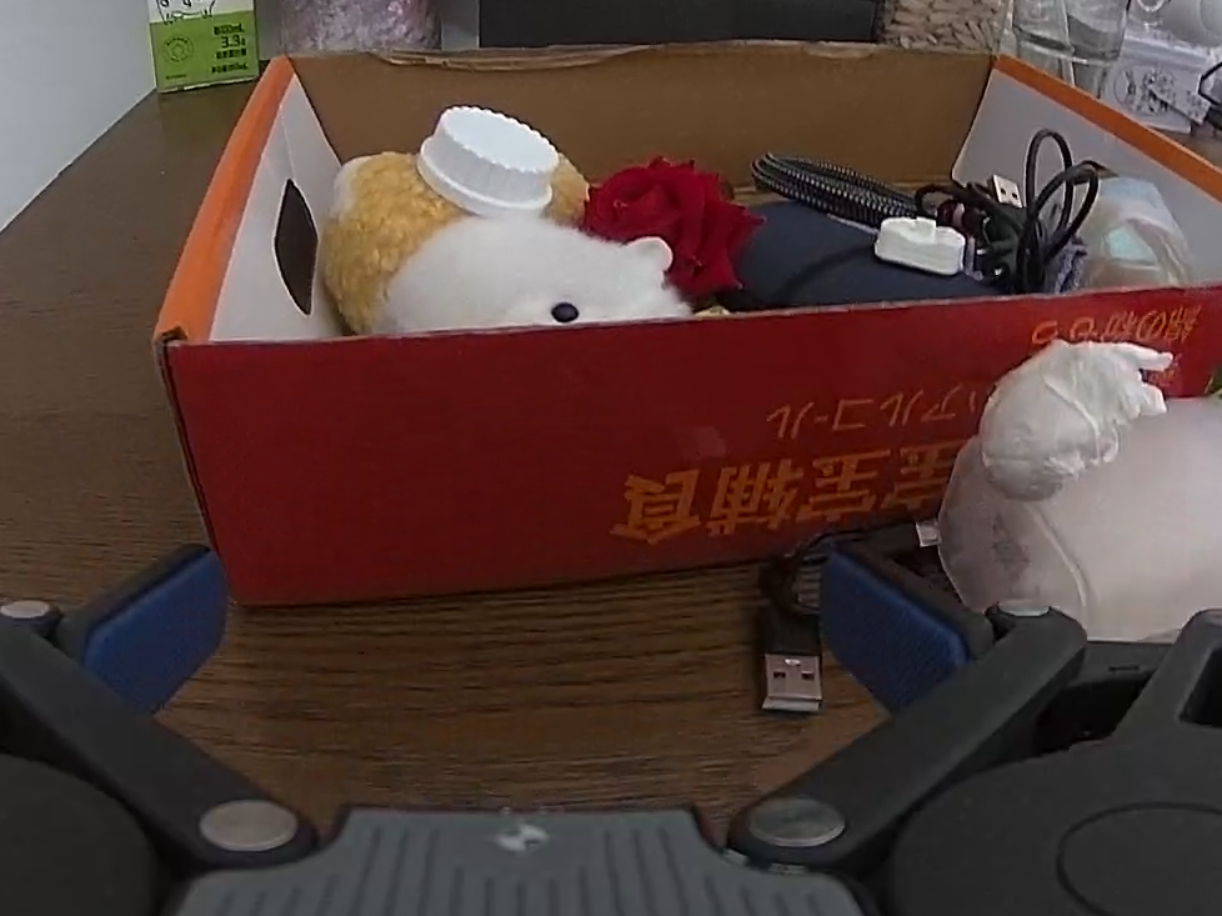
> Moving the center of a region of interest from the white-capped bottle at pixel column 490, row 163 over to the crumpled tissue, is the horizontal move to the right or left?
right
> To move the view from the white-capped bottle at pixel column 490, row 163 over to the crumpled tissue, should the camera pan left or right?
right
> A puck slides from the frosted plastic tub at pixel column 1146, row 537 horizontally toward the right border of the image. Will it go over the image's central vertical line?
no
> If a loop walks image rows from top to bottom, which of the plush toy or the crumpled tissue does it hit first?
the plush toy
